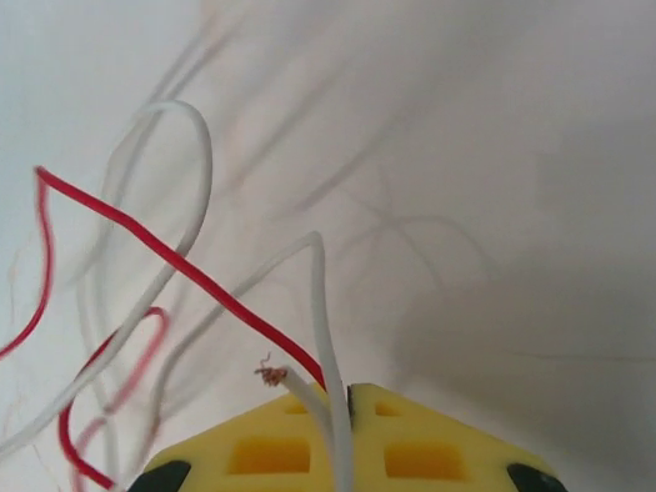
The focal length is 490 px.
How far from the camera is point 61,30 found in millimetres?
145

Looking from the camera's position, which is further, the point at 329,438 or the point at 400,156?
the point at 400,156

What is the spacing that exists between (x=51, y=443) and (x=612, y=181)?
18.5cm

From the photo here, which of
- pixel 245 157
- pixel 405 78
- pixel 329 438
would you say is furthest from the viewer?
pixel 245 157

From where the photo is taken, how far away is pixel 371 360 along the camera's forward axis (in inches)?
4.20

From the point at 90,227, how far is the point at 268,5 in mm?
85

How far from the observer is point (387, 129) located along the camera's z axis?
99mm

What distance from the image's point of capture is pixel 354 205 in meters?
0.105

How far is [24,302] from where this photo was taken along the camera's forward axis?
0.169m

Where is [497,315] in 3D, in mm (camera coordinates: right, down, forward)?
(32, 13, 93)

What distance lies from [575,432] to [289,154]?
0.080 meters

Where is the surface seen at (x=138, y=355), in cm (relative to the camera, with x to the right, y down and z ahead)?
(-5.5, 3.2, 14.4)

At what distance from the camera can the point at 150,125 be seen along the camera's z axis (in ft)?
0.433

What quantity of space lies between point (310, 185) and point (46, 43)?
10.3cm

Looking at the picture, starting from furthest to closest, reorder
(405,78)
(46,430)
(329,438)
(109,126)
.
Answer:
(46,430)
(109,126)
(405,78)
(329,438)

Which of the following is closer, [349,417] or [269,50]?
[349,417]

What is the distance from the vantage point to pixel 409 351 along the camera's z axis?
0.336ft

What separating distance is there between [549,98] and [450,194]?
2.4 cm

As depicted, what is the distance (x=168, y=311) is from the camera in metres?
0.136

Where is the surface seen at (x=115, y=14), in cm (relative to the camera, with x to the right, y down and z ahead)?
(-5.8, -6.4, 13.4)

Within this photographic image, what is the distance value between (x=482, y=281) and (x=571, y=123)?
3.2 cm

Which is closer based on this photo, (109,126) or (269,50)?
(269,50)

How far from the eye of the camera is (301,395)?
0.259ft
